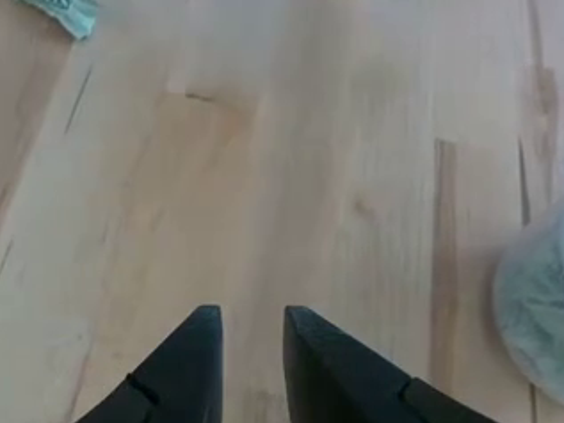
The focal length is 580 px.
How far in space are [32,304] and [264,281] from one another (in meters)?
0.089

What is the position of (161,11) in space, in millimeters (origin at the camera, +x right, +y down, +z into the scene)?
(-59, -97, 280)

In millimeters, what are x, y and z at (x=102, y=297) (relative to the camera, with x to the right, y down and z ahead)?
(-68, 33, 213)

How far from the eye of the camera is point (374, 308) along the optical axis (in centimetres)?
24.1

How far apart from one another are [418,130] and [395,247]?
0.213 ft

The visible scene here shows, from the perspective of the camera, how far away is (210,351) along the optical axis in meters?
0.084

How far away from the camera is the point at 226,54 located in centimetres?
27.9

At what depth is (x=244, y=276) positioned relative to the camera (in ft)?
0.761

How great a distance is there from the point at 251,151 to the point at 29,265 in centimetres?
10.6

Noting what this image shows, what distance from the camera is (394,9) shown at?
1.051 ft

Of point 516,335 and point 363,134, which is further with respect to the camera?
point 363,134

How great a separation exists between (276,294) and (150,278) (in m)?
0.050

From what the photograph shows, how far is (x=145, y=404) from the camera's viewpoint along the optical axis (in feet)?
0.215

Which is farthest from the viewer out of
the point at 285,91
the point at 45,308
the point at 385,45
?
the point at 385,45

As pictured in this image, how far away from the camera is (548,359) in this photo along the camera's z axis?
22.4cm

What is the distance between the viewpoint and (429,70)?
1.009 feet

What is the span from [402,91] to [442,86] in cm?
2.2

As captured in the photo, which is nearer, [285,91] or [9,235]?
[9,235]

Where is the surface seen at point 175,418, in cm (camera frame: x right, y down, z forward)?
(-1.2, 2.3, 6.3)

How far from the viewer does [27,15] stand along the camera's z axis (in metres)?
0.260

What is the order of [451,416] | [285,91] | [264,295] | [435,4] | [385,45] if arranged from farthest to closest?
1. [435,4]
2. [385,45]
3. [285,91]
4. [264,295]
5. [451,416]

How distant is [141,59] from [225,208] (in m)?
0.083

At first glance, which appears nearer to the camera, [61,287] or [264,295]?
[61,287]
